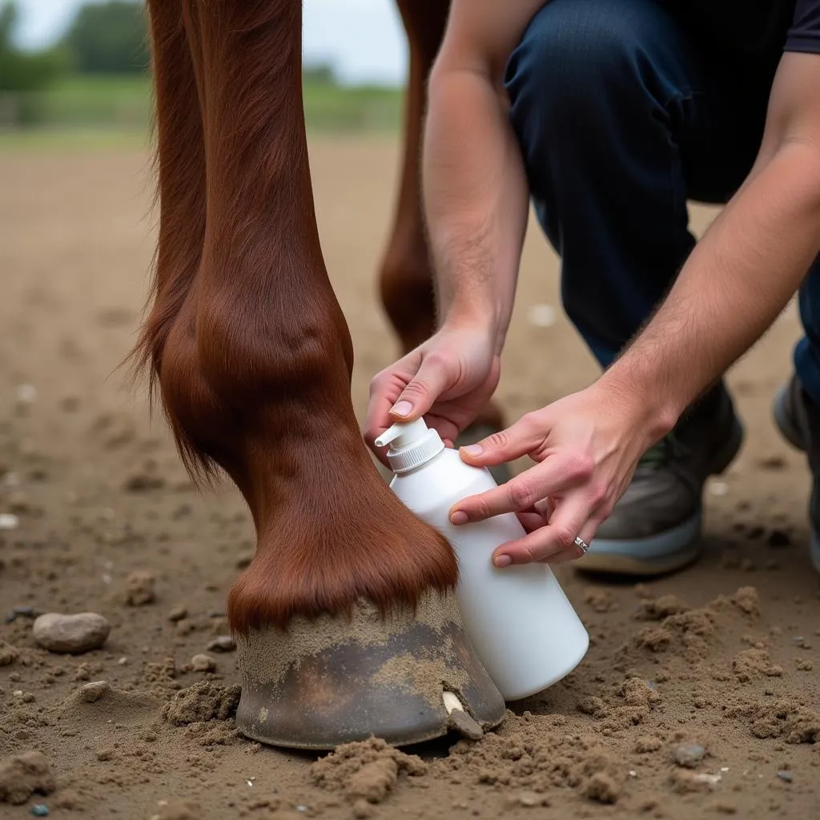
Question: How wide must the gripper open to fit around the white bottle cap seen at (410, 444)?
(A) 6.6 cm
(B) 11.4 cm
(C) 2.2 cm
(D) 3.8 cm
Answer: (D)

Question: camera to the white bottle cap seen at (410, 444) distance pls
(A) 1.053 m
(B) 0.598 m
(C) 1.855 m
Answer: (A)

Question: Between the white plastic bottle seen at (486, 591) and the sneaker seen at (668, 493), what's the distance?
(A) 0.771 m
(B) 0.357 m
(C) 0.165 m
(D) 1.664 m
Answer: (B)

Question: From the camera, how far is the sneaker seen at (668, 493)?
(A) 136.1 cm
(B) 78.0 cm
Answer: (A)

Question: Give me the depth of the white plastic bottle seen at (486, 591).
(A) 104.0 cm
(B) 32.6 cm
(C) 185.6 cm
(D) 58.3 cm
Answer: (A)

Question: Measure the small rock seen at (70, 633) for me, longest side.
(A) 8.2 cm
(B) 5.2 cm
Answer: (B)

